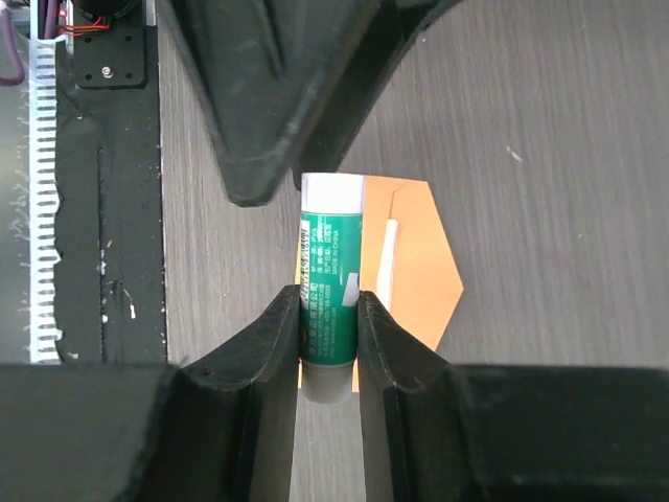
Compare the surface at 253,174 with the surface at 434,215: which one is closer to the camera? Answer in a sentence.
Of the surface at 253,174 and the surface at 434,215, the one in front from the camera's view is the surface at 253,174.
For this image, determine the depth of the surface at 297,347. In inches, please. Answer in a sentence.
The depth at the surface at 297,347 is 5 in.
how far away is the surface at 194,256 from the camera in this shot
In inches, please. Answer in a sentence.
The distance between the camera and the surface at 194,256 comes out to 16 in.
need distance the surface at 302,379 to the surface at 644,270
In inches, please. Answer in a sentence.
The 3D distance between the surface at 302,379 and the surface at 644,270 comes to 18 in.
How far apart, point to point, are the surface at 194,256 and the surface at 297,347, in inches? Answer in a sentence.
As the crow flies, the surface at 194,256 to the surface at 297,347 is 12 in.
